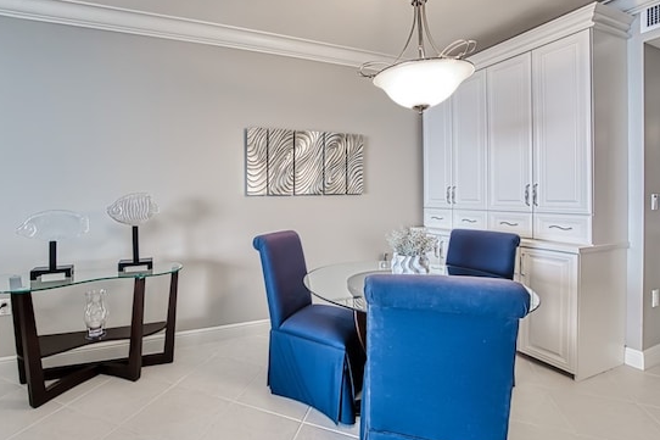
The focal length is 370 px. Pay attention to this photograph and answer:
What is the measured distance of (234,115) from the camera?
3038 mm

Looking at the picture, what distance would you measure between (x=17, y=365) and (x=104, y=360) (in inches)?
19.7

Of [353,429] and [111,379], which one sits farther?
[111,379]

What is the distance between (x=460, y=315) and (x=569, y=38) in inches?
91.5

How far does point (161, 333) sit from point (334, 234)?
5.45 feet

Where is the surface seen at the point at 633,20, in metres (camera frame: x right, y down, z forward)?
(2.03, -1.34, 2.61)

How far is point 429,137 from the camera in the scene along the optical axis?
3.70 metres

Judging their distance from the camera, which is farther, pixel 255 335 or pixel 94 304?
pixel 255 335

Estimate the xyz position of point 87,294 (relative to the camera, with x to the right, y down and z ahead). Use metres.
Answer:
(-1.65, 0.50, 2.46)

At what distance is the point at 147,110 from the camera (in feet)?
9.07

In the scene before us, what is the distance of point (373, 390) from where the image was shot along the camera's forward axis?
1331 millimetres

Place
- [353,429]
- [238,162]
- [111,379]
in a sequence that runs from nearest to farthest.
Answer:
[353,429], [111,379], [238,162]

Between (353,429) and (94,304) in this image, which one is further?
(94,304)

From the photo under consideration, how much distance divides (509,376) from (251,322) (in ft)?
7.69

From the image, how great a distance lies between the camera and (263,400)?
2.16 metres

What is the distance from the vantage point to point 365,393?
149 cm

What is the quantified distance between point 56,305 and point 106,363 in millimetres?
572

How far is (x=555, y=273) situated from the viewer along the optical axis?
8.31 ft

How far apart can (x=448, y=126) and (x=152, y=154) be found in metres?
2.54

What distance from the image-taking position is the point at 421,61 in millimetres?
1751

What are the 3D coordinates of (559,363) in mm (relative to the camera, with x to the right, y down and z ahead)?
(1511, 950, 2518)

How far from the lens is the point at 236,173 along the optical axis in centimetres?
306

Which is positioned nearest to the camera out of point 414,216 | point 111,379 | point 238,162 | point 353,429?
point 353,429
